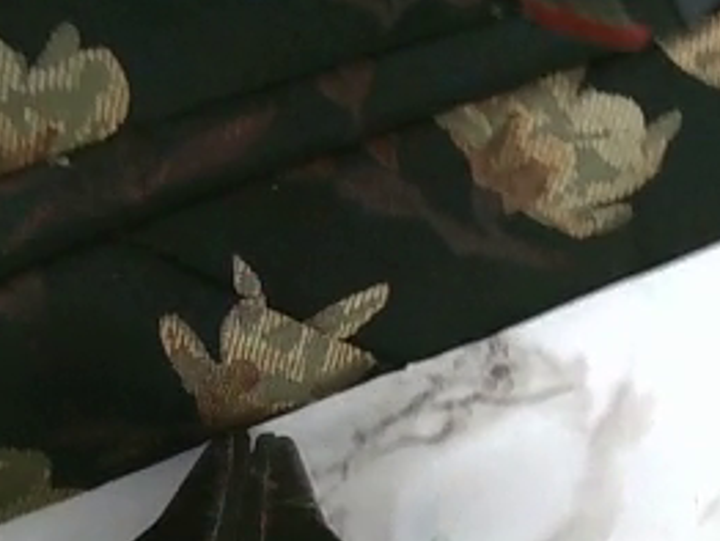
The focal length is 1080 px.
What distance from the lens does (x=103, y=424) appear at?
0.14 meters

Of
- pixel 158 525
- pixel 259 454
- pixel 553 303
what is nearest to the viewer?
pixel 158 525

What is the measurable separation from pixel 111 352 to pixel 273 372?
2.2 cm

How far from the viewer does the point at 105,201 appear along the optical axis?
0.437 ft

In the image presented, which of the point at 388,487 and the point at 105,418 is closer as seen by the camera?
the point at 105,418

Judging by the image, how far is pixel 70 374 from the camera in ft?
0.44

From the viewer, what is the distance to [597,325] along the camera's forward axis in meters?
0.17

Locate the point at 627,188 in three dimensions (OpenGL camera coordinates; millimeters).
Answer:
(37, 11, -152)

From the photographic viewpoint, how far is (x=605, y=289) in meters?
0.16

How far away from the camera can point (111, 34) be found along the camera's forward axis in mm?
130

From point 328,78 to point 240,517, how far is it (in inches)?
2.33

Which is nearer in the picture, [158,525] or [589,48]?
[158,525]

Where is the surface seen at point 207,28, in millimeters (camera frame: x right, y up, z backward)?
(-19, 30, -134)

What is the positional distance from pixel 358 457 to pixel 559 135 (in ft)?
0.18

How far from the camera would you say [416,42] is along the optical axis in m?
0.14

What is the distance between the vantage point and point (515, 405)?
16.6cm

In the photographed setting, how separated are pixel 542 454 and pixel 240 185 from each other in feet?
0.22
